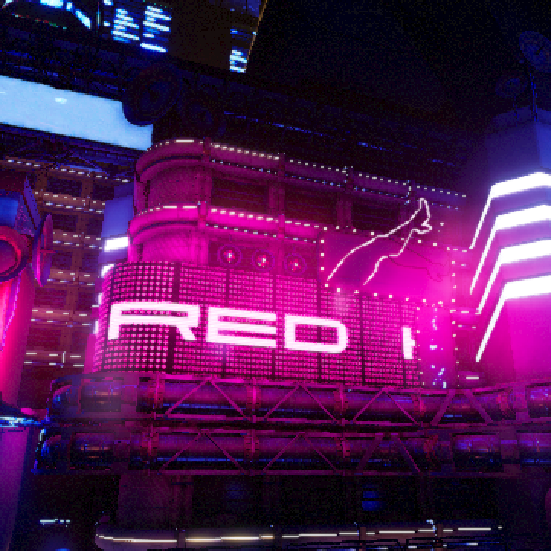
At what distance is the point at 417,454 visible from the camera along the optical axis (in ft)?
78.6

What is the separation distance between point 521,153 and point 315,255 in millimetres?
16322

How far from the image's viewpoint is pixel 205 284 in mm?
28177

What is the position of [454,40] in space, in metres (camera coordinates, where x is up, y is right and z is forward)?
(22.72, 17.56, 49.50)

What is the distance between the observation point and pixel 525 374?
97.3ft

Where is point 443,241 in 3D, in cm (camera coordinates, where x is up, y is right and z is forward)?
(240, 1281, 3711)

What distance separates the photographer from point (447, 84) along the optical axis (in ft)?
170

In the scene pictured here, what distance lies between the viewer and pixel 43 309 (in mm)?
53480

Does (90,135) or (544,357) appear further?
(90,135)

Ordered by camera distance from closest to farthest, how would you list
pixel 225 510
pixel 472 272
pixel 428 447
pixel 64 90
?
1. pixel 428 447
2. pixel 225 510
3. pixel 472 272
4. pixel 64 90

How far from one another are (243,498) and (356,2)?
55.4m

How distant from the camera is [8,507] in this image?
1192 inches

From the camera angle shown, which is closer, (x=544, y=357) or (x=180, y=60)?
(x=544, y=357)

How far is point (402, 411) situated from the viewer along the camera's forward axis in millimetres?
27221

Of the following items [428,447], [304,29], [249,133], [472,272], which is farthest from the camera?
[304,29]

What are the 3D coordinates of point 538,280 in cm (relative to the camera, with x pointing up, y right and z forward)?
(-41, 1729, 3166)

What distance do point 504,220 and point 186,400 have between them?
81.9 ft

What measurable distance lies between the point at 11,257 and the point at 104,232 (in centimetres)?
1223

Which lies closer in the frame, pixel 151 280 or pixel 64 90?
pixel 151 280

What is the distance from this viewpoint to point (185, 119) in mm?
33264

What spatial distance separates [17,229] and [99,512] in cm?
2153

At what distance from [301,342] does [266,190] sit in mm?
11315

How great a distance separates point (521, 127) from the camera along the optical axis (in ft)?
116
